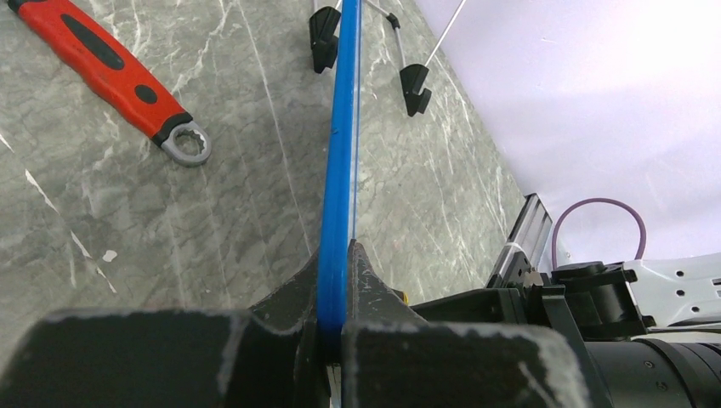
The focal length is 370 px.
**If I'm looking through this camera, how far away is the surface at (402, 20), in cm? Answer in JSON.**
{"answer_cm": 56.8}

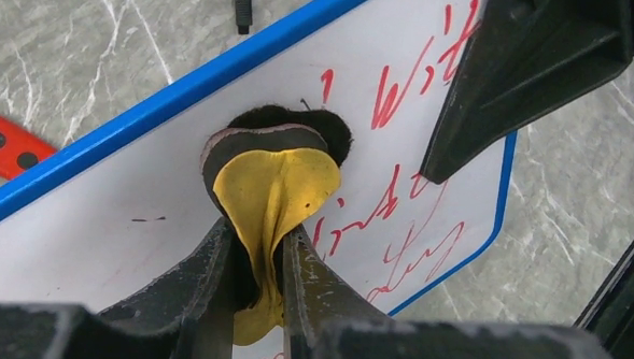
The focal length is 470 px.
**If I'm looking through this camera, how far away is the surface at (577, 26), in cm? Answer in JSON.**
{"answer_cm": 16.1}

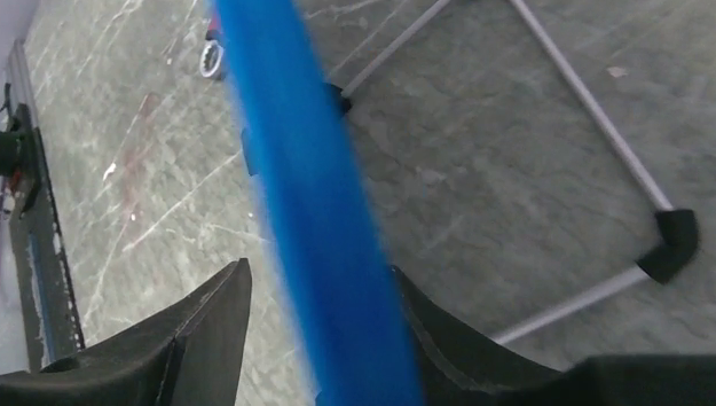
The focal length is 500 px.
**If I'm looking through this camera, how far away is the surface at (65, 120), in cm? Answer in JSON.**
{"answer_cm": 60.1}

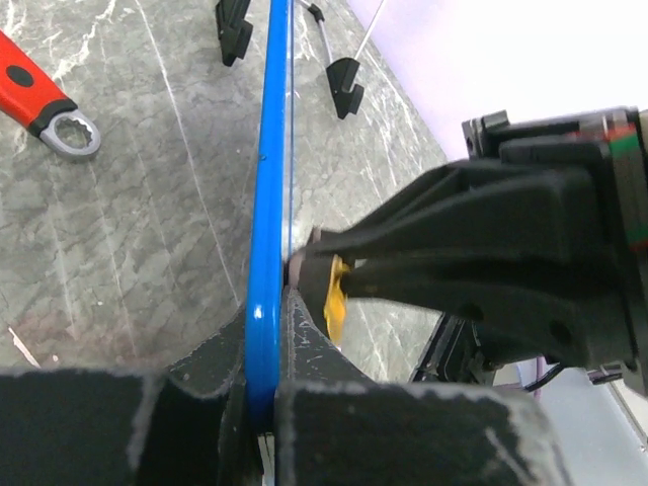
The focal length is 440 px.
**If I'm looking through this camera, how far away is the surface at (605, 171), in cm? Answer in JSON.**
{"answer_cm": 10.9}

